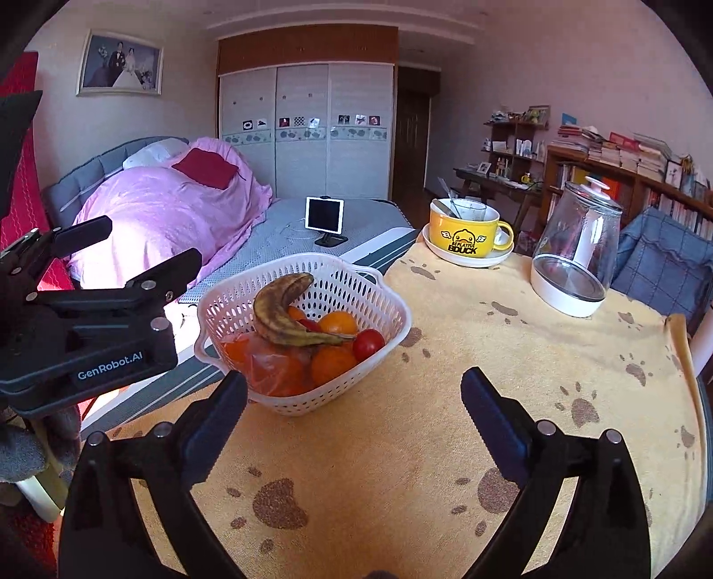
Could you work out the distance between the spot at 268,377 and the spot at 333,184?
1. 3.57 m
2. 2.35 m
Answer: 1
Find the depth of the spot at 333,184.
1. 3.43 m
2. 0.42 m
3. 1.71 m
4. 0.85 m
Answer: 1
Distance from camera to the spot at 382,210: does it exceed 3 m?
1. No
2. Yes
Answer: 1
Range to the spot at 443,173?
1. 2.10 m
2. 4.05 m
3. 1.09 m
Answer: 2
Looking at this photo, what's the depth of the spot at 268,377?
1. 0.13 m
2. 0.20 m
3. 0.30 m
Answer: 2
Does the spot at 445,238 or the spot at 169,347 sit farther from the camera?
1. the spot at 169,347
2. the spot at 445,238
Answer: 2
